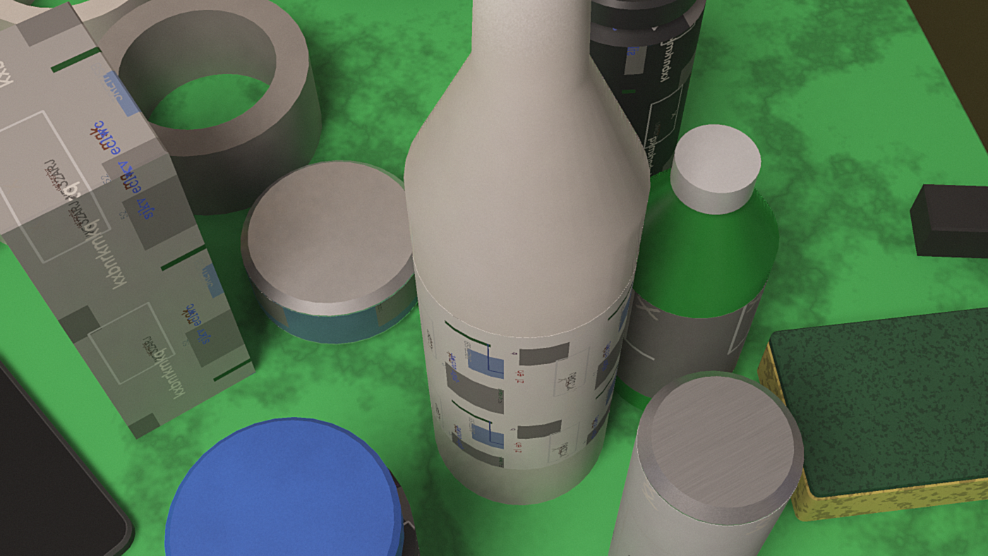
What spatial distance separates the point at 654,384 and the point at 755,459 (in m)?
0.132

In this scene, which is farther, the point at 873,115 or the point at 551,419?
the point at 873,115

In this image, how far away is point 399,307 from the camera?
53.4 cm

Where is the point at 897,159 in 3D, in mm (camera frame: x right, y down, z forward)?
(204, -60, 596)

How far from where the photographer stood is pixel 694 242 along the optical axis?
1.393 ft

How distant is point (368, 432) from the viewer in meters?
0.520

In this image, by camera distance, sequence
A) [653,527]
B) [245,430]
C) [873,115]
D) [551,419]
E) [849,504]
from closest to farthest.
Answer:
[245,430] → [653,527] → [551,419] → [849,504] → [873,115]

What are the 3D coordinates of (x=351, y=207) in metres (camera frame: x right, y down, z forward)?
(-0.066, -0.032, 0.540)

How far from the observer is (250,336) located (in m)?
0.545

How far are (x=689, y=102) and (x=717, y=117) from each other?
0.017 meters

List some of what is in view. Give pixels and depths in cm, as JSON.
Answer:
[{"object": "can", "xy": [332, 252], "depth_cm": 52.8}]

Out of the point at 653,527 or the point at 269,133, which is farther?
the point at 269,133

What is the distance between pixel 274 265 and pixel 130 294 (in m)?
0.093

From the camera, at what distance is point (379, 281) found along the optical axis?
52.0 centimetres

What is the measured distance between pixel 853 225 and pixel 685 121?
0.101 metres

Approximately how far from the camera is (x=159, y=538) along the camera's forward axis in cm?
49.6

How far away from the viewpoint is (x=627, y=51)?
466 mm

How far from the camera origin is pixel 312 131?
589 millimetres
